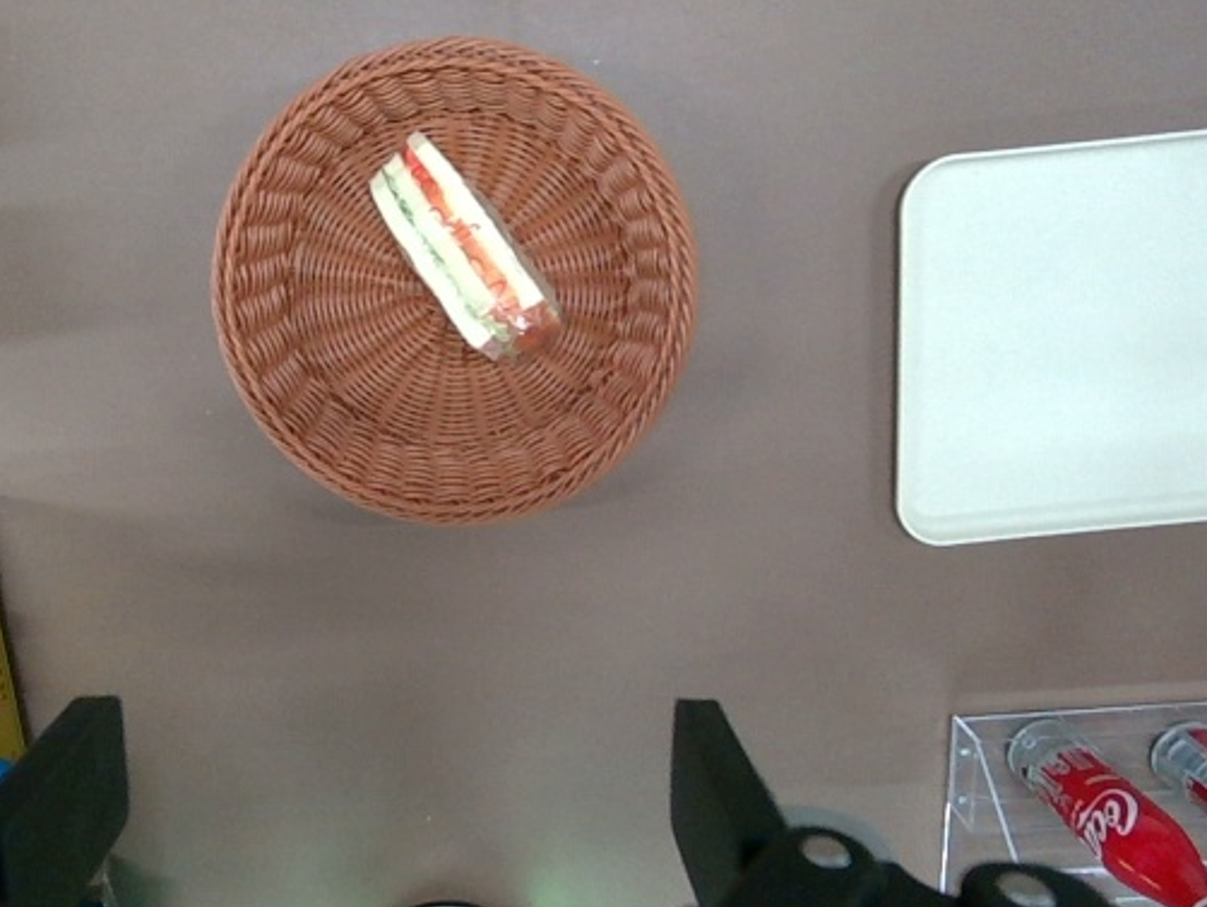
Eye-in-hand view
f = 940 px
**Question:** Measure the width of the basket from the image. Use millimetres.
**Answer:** around 289 millimeters

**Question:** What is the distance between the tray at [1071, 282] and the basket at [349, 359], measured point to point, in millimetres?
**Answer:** around 479 millimeters

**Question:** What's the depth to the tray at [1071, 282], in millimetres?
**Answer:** around 611 millimeters

